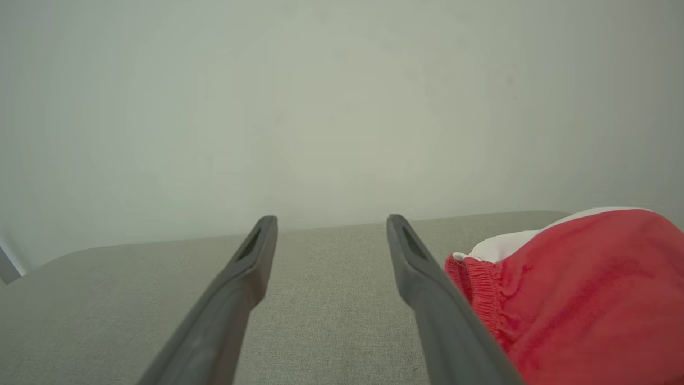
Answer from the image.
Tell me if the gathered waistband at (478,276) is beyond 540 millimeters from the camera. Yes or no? No.
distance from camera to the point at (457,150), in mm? 560 millimeters.
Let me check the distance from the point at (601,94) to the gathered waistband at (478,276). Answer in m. 0.526 meters.
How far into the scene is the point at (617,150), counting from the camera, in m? 0.526 meters.
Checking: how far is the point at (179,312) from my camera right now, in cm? 30.7 centimeters.
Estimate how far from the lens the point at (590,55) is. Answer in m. 0.476 meters.
